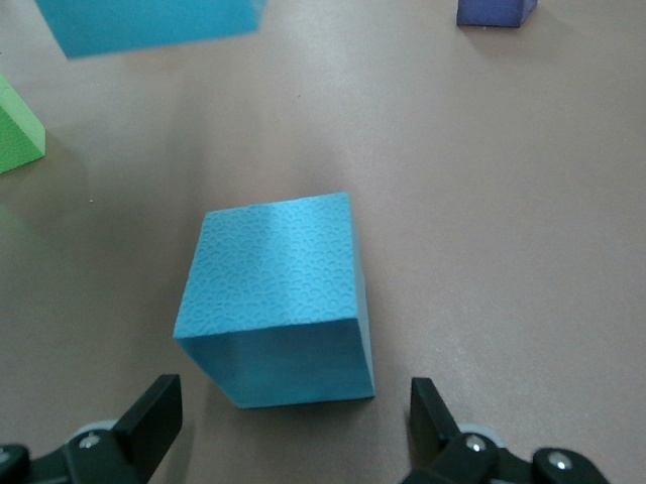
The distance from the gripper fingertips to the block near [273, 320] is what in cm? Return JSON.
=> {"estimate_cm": 5.3}
